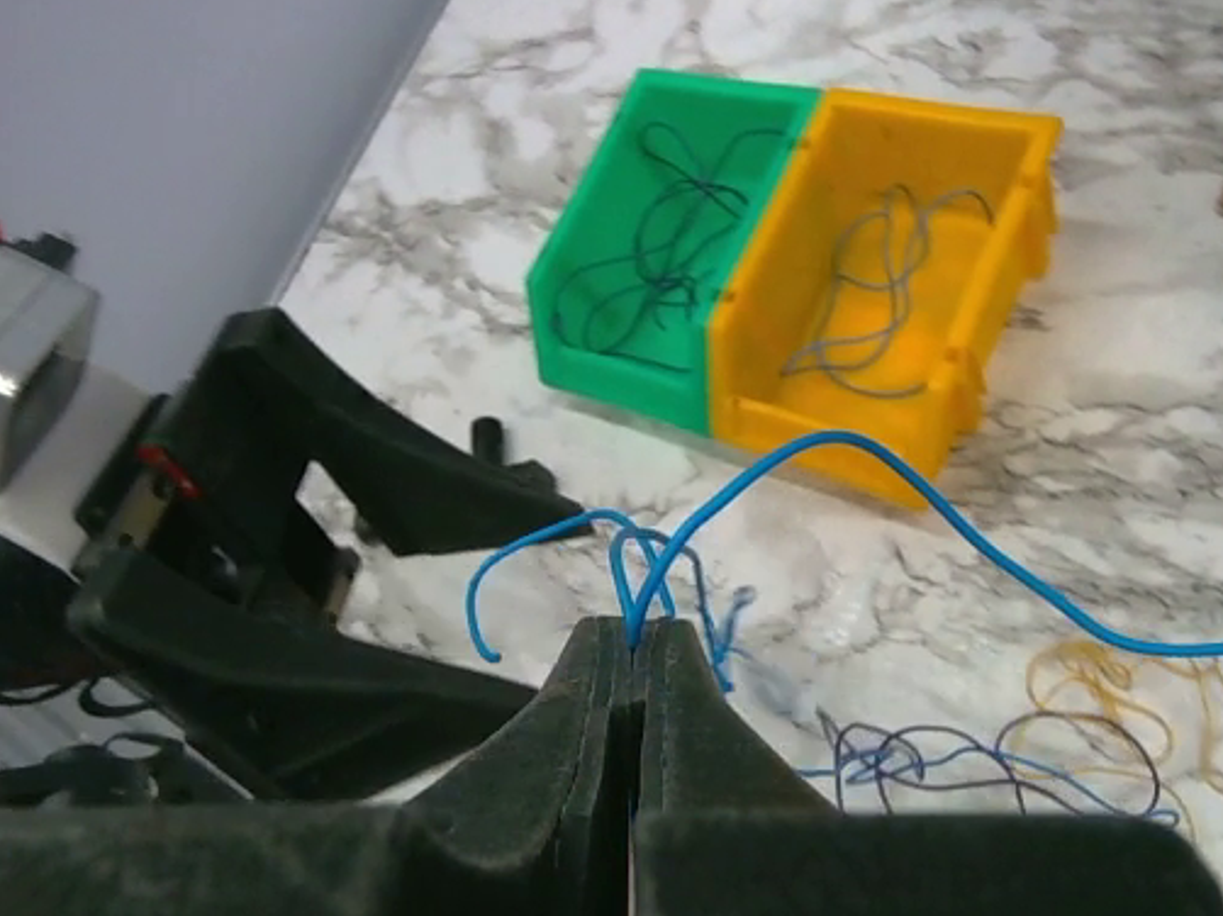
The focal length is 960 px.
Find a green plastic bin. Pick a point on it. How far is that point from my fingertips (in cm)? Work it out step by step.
Where the fingertips would meet: pixel (642, 638), depth ≈ 14.9 cm
Green plastic bin: pixel (634, 264), depth ≈ 57.1 cm
Ahead = object depth - fingertip depth = 57.1 - 14.9 = 42.2 cm
Right of the fingertips ≈ -2.2 cm
Down from the fingertips ≈ -16.7 cm
Distance = √(ahead² + right² + down²) = √(42.2² + (-2.2)² + (-16.7)²) = 45.4 cm
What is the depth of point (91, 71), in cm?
63.8
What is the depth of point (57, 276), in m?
0.217
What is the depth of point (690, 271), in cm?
57.3
